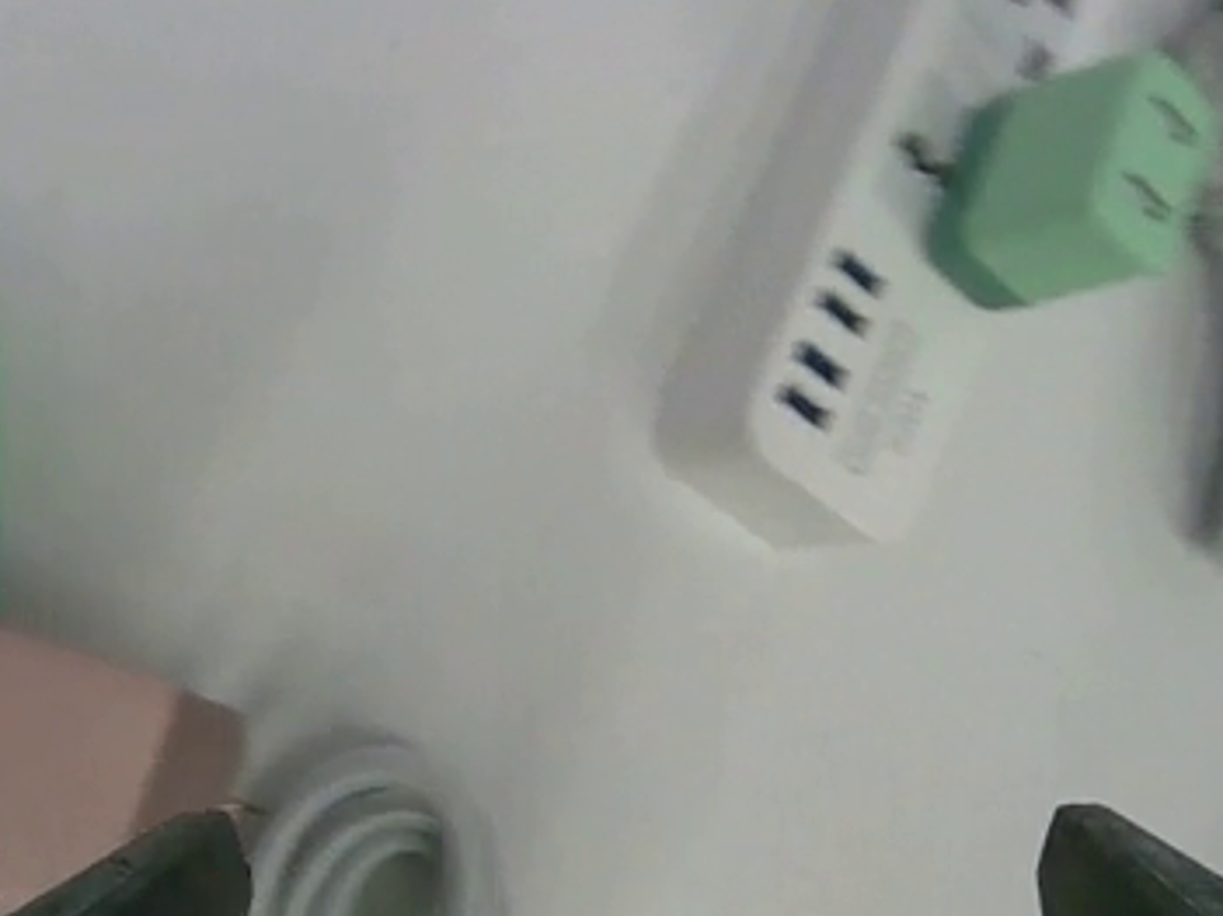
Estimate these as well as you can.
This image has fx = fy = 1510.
Prompt: If the image were displayed upside down on a monitor, which of the white plastic power strip or the green plug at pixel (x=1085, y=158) would a viewer see further down the screen?
1: the white plastic power strip 2: the green plug
Response: 2

Prompt: To move the white plastic power strip toward the middle of the image, do I slide it left or right?
1: right 2: left
Response: 2

Prompt: From the camera's viewpoint, should the green plug be moved left or right to close the sideways gap to the white plastic power strip?
1: left 2: right
Response: 1

Prompt: In a Cartesian frame with y pointing up over the image, would subtracting the y of the green plug from the y of the white plastic power strip give a negative or positive number?
1: positive 2: negative
Response: 2

